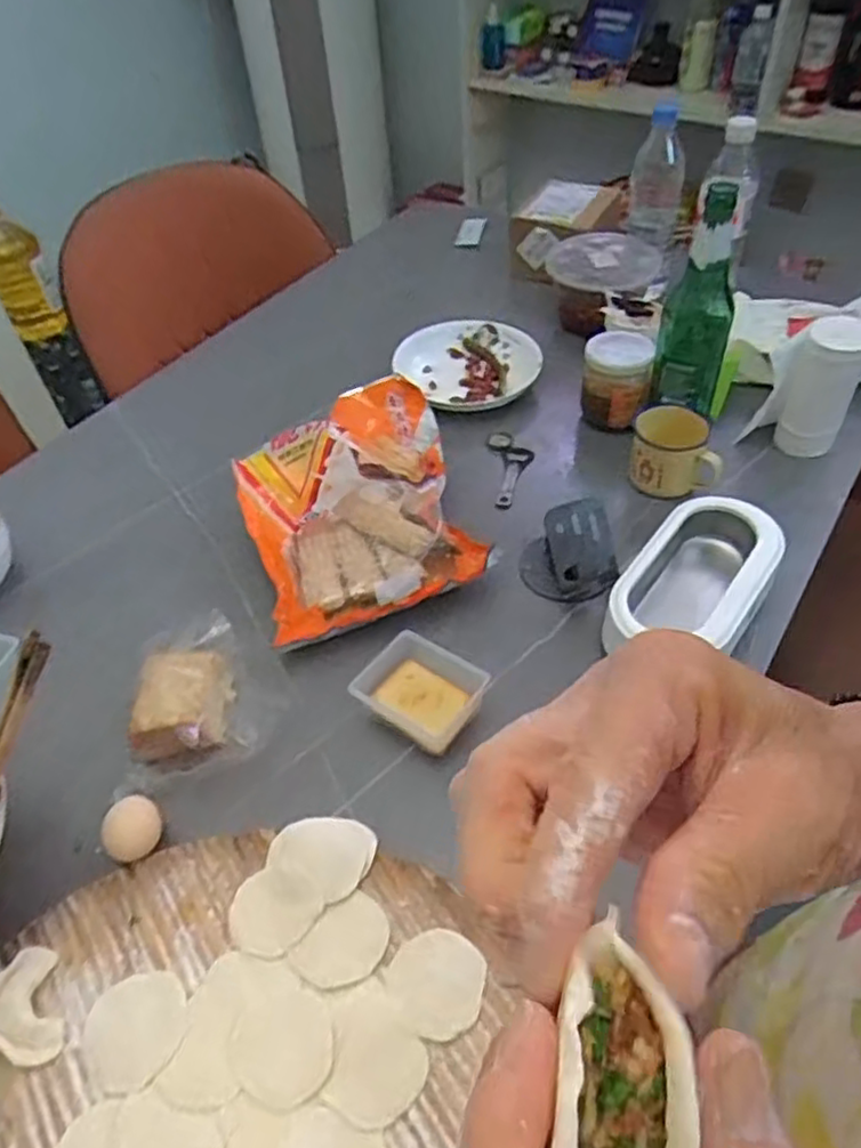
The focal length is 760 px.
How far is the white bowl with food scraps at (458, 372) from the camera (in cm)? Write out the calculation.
Endpoints: (390, 366), (543, 366)
Real size ≈ 18.8 cm
Size in the image = 543 − 390 = 153 px
Distance = focal length × real size / size in the image = 760 × 18.8 / 153 = 93.4 cm
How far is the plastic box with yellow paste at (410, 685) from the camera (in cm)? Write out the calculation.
Endpoints: (376, 656), (469, 722)
Real size ≈ 9.2 cm
Size in the image = √((469 − 376)² + (722 − 656)²) = 114 px
Distance = focal length × real size / size in the image = 760 × 9.2 / 114 = 61.3 cm
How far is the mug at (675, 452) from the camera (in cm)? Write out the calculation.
Endpoints: (674, 405), (674, 500)
Real size ≈ 9.7 cm
Size in the image = 500 − 405 = 95 px
Distance = focal length × real size / size in the image = 760 × 9.7 / 95 = 77.6 cm
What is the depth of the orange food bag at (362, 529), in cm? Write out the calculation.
Endpoints: (274, 641), (491, 549)
Real size ≈ 22.7 cm
Size in the image = √((491 − 274)² + (641 − 549)²) = 236 px
Distance = focal length × real size / size in the image = 760 × 22.7 / 236 = 73.1 cm
